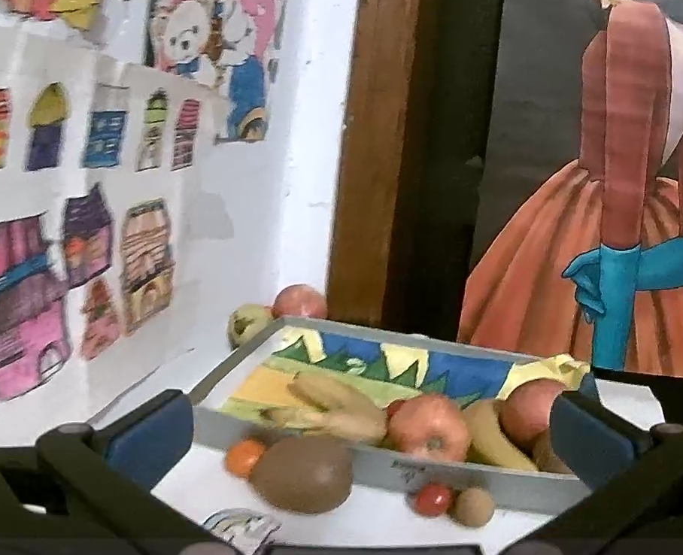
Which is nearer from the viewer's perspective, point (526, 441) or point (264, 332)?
point (526, 441)

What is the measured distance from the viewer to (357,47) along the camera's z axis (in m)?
0.652

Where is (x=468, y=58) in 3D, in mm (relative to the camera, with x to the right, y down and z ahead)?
(199, -346, 817)

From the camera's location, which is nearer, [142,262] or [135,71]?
[135,71]

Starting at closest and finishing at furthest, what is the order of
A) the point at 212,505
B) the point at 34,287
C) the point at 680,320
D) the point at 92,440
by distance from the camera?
the point at 92,440 < the point at 34,287 < the point at 212,505 < the point at 680,320

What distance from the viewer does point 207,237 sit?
533mm

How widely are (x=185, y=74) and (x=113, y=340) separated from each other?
226mm

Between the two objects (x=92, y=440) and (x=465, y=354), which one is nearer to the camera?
(x=92, y=440)

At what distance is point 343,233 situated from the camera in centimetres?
70.9

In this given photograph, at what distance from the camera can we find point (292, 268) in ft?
2.414

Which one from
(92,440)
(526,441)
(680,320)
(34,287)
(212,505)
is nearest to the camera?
(92,440)

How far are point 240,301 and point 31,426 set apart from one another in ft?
1.135

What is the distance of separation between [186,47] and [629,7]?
70.7 centimetres

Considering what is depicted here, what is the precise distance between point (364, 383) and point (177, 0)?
1.322ft

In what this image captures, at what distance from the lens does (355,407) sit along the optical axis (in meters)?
0.437

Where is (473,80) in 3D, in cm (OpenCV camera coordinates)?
(20.6, -31.1, 82.4)

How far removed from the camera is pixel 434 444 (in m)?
0.381

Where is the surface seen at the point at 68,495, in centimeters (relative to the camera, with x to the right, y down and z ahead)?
(-4.2, 3.4, 7.4)

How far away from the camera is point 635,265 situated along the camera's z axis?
2.704ft

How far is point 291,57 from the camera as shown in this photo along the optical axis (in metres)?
0.638

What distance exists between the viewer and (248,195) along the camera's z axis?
1.991 ft

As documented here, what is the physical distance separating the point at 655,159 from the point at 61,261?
0.839 meters

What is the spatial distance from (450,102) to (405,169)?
202mm
